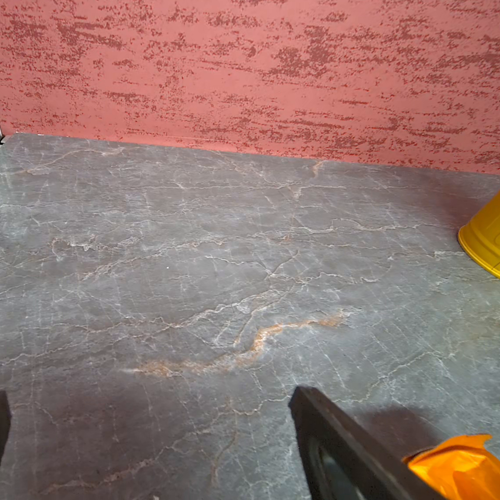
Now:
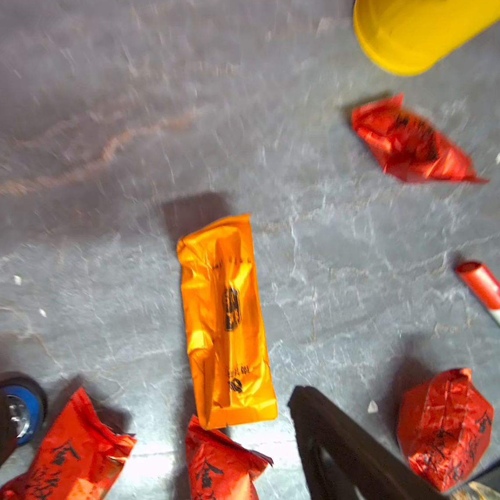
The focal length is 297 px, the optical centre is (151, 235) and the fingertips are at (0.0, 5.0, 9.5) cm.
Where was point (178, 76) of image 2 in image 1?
[316, 282]
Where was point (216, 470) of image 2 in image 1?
out of view
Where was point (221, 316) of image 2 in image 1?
out of view
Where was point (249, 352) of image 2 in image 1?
out of view
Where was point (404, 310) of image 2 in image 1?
out of view
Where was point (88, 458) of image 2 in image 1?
out of view
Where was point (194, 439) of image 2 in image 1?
out of view
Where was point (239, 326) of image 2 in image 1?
out of view
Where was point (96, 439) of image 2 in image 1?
out of view
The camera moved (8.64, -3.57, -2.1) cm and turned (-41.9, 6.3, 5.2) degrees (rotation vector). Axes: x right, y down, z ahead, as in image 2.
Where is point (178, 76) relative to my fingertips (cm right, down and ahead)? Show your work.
Match in image 1: (316, 282)
Lens distortion: small
With the camera's turn undone = (316, 282) rotated by (41.9, -6.3, -5.2) degrees = (294, 30)
Parallax in x = 294 − 178 = 116 px
Pixels from centre = 294 − 151 = 143 px
Depth = (focal length × move right − pixels from centre × move ahead) / parallax = (297 × 8.64 − 143 × (-2.1)) / 116 = (2566.08 − (-300.3)) / 116 = 2866.38 / 116 = 24.7 cm
Right of the camera ≈ 2.3 cm
Down from the camera ≈ -12.4 cm
From the fingertips = (right, down, depth) − fingertips = (2.3, -12.4, 24.7) − (0.0, 5.0, 9.5) = (2.3, -17.4, 15.2) cm
Between the fingers? no
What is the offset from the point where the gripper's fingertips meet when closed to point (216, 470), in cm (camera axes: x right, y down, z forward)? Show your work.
Match in image 1: out of view, so can't triangulate
Depth by eye ≈ 18.1 cm
Right of the camera ≈ 4.0 cm
Down from the camera ≈ 13.4 cm
From the fingertips = (right, down, depth) − fingertips = (4.0, 13.4, 18.1) − (0.0, 5.0, 9.5) = (4.0, 8.4, 8.6) cm
Between the fingers? no
